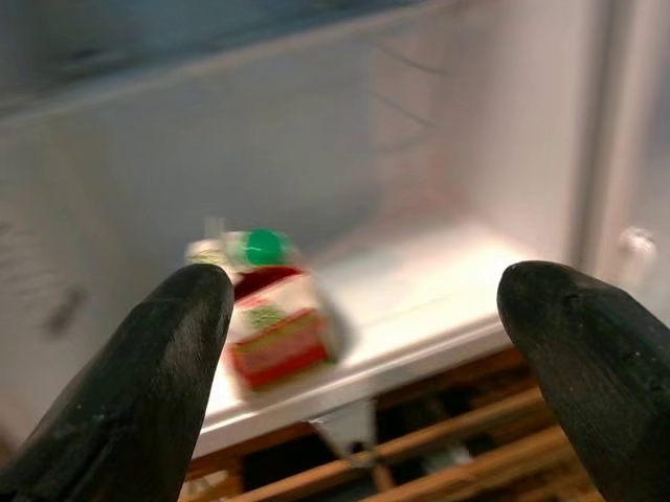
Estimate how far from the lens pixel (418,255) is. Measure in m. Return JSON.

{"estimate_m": 0.334}

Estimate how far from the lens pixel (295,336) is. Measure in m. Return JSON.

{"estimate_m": 0.255}

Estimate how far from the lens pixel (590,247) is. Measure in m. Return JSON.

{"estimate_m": 0.259}

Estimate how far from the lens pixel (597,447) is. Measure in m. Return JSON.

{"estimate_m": 0.070}

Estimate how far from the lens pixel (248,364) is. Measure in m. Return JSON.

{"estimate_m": 0.252}

